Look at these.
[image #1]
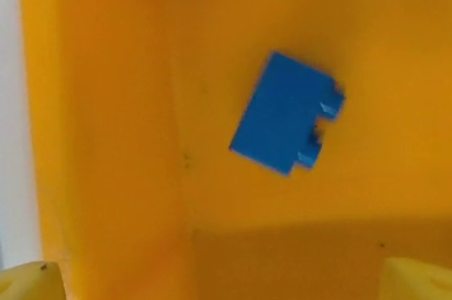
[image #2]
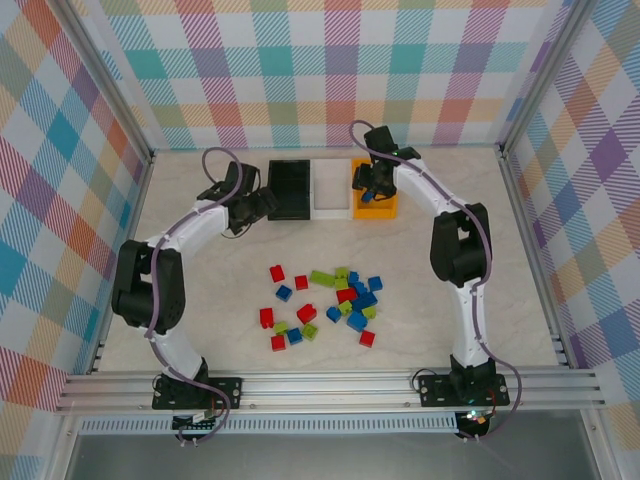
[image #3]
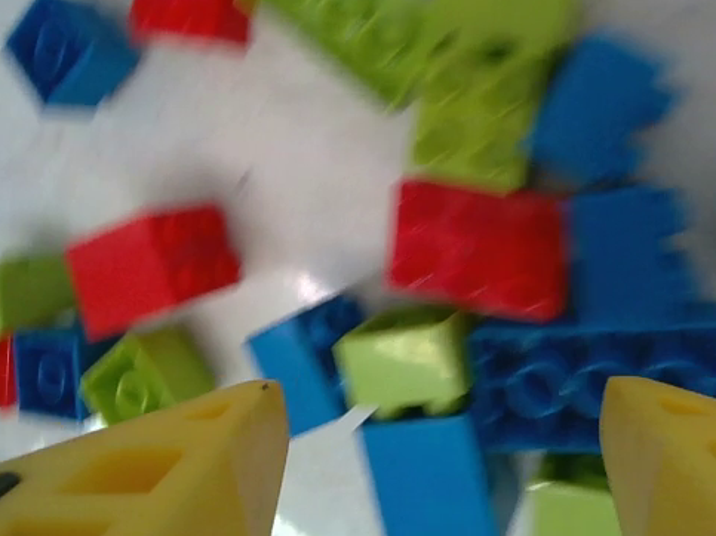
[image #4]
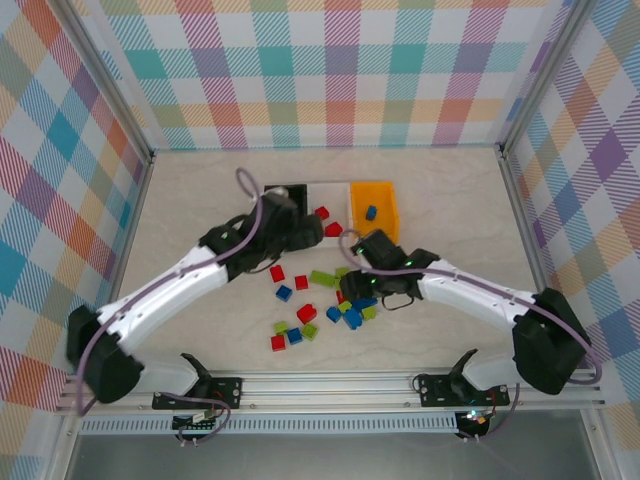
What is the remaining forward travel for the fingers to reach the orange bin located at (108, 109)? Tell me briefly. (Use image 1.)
I'd say 1.8 inches.
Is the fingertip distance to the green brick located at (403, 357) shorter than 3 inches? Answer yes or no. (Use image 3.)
yes
